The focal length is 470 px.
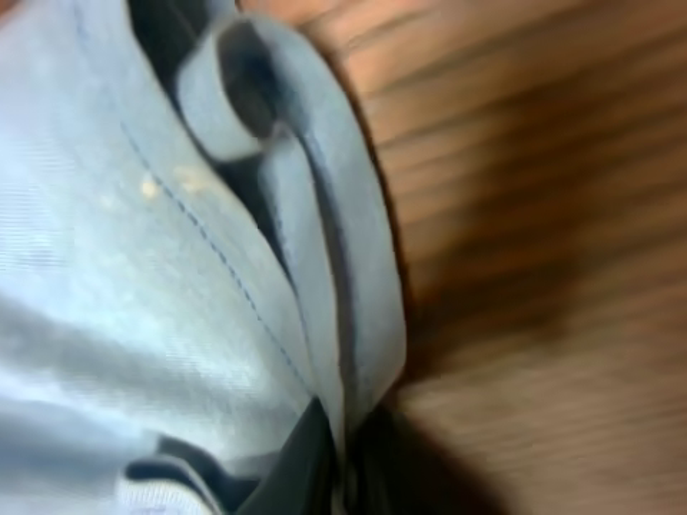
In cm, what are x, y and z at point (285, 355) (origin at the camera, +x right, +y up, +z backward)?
(-1.2, -2.0, -9.7)

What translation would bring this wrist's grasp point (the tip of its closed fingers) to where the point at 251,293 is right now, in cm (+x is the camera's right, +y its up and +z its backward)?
(-1.9, 2.7, 0.0)

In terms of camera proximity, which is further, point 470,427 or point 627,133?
point 470,427

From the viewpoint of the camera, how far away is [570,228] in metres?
0.082

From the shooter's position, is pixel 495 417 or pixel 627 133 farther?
pixel 495 417

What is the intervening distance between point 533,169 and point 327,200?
0.122 ft

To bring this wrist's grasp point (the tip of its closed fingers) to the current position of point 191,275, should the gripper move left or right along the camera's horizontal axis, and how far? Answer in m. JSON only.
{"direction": "left", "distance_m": 0.032}

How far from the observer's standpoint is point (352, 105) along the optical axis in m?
0.083

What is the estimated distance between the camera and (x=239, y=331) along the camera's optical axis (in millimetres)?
98

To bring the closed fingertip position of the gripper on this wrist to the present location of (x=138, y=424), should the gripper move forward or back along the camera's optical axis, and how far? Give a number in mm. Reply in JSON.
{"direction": "forward", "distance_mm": 19}

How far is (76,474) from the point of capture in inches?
4.91

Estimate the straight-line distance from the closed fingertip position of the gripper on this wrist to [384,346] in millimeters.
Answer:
18

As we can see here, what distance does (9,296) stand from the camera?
0.111 meters

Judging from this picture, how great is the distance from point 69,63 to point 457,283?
0.086 m

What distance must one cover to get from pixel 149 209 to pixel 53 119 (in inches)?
1.02

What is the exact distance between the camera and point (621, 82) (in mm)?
73

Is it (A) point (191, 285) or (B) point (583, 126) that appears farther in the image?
(A) point (191, 285)

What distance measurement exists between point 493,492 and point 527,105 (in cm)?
8.4

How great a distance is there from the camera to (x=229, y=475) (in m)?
0.113

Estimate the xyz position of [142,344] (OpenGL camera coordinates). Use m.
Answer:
(-0.046, -0.020, -0.106)

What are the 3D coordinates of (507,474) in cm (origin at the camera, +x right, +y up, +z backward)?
(3.6, -4.8, -10.3)

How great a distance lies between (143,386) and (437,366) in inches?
2.67

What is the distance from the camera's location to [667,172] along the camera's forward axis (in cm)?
7.6

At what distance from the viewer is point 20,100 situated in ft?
0.304
